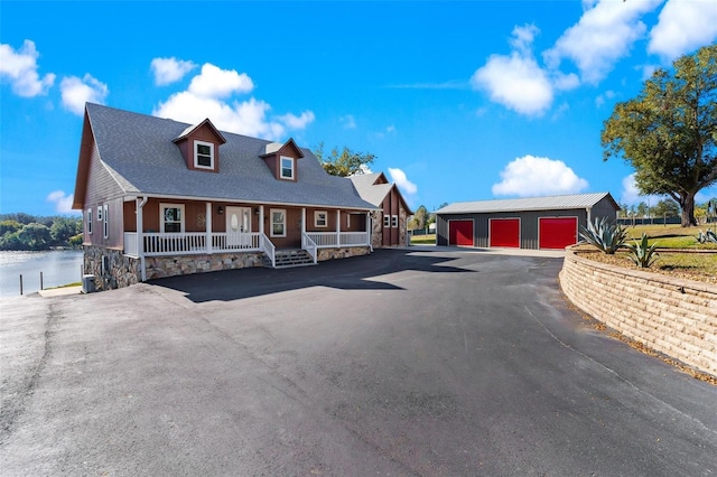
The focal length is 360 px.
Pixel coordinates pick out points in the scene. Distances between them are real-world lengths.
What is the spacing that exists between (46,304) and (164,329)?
17.4 ft

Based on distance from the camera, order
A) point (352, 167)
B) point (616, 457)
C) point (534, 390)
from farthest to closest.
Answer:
1. point (352, 167)
2. point (534, 390)
3. point (616, 457)

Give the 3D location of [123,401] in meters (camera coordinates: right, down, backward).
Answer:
(-2.77, 1.92, -4.20)

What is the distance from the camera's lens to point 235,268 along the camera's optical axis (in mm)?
15633

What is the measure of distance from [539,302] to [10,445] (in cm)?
1005

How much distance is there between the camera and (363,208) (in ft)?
72.7

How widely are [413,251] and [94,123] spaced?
19370 millimetres

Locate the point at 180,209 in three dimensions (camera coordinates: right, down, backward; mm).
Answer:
(-7946, -1278, -15930)

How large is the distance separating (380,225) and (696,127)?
23.9 m

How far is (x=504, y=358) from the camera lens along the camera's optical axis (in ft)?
18.0

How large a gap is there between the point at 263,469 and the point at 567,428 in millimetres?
3016

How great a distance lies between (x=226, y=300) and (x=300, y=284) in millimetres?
2890

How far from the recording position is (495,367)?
516 cm

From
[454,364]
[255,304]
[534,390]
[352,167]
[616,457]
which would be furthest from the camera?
[352,167]

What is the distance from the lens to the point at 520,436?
11.5ft

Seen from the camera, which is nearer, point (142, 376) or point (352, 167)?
point (142, 376)

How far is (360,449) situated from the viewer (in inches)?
130

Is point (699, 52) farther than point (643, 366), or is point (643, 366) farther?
point (699, 52)

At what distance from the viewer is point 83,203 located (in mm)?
21438

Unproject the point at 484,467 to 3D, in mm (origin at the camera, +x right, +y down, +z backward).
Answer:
(1081, 1965, -3053)

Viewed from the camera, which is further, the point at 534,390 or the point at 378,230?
the point at 378,230

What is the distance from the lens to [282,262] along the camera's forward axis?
16.8 metres

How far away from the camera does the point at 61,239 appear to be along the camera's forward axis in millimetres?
55281
